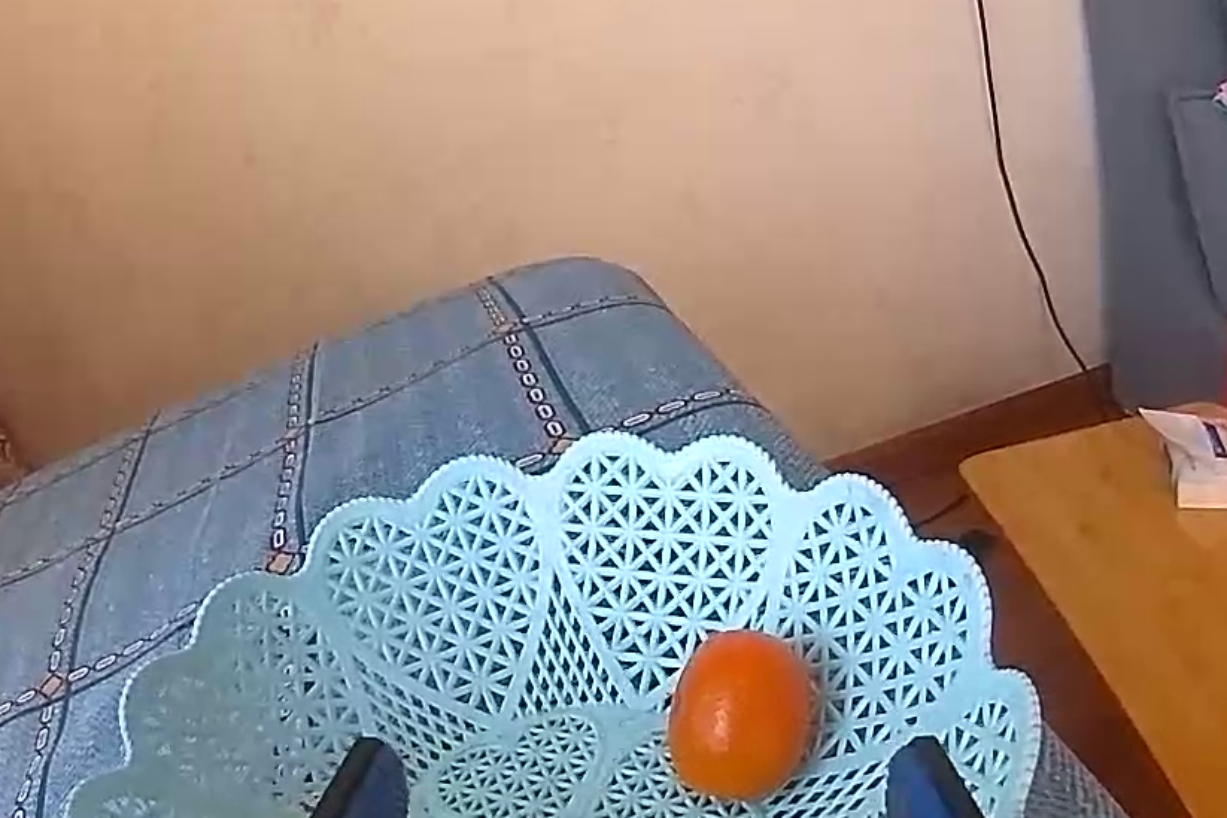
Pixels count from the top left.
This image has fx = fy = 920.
Question: What's the depth of the orange at pixel [743, 701] in this frame?
Answer: About 0.210 metres

Question: How wide is the orange at pixel [743, 701], so I know how far to open the claw?
Answer: About 0.034 metres

